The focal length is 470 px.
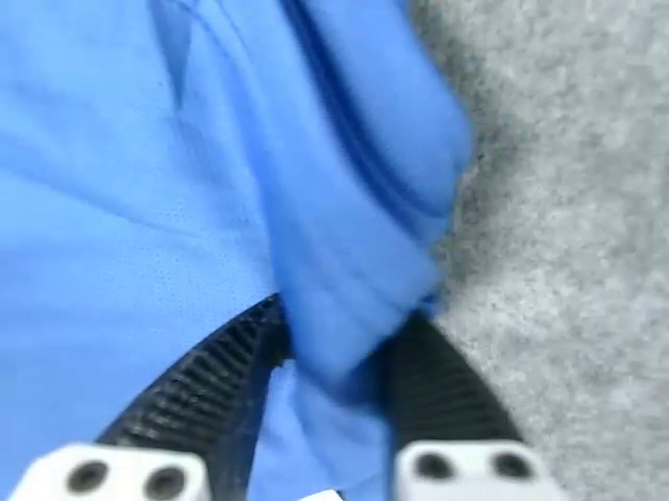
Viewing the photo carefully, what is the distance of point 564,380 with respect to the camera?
12.5cm

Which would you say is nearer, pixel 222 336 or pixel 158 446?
pixel 158 446

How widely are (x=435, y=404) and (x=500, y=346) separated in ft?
0.139

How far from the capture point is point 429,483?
0.238 feet

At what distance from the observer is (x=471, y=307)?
0.405 ft

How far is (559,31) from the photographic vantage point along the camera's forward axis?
9.8 cm

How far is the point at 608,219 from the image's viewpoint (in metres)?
0.109

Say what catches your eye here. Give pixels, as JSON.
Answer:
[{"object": "blue shirt", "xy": [125, 187]}]

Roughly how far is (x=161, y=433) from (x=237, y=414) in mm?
13

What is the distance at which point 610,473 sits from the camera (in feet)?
0.441

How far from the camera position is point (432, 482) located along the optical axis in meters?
0.073

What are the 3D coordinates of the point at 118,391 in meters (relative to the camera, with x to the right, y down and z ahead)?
(-0.065, 0.046, 0.148)

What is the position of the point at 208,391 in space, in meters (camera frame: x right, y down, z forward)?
(-0.023, 0.029, 0.093)

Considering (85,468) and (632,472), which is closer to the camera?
(85,468)

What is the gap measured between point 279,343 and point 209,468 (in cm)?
4.6

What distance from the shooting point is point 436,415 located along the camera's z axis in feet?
0.288

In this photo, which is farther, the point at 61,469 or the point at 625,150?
the point at 625,150

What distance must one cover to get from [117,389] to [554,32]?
15.1 cm
